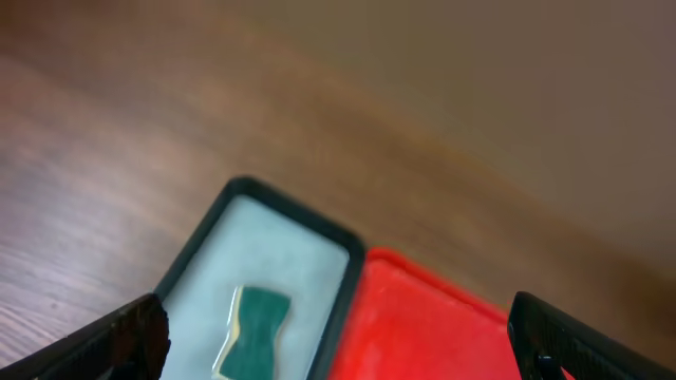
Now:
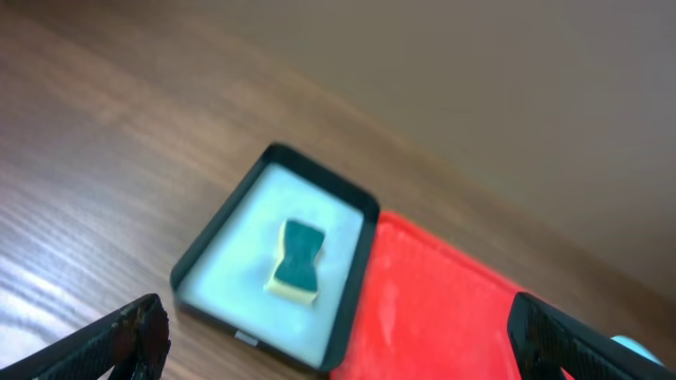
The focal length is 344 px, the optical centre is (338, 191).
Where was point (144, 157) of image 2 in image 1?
[75, 209]
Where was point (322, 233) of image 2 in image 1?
[288, 298]
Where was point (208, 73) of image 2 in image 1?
[168, 70]
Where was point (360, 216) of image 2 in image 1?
[344, 257]
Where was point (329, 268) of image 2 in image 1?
[297, 335]
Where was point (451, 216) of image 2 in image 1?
[464, 237]
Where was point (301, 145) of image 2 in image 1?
[280, 160]
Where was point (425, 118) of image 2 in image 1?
[442, 110]
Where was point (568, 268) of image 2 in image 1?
[605, 289]
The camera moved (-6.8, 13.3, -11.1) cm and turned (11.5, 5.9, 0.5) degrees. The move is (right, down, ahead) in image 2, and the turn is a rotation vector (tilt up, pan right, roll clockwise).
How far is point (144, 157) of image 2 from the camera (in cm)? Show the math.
Match in image 1: (75, 209)
Lens distortion: small
With the camera's turn undone = (75, 209) rotated by (-11.5, -5.9, -0.5) degrees = (4, 288)
Shift in x = 4 - 144 = -140 px
Pixels from centre = 4 - 338 = -334 px
Depth = (focal length * move right - pixels from centre * move ahead) / shift = (344 * (-6.8) - (-334) * (-11.1)) / (-140) = (-2339.2 - 3707.4) / (-140) = -6046.6 / (-140) = 43.2 cm
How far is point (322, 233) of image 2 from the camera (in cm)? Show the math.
Match in image 1: (288, 298)
Lens distortion: small
With the camera's turn undone = (288, 298) rotated by (-11.5, -5.9, -0.5) degrees = (246, 384)
Shift in y = 384 - 233 = 151 px
Pixels from centre = 384 - 191 = 193 px
Depth = (focal length * move down - pixels from centre * move ahead) / shift = (344 * 13.3 - 193 * (-11.1)) / 151 = (4575.2 - (-2142.3)) / 151 = 6717.5 / 151 = 44.5 cm
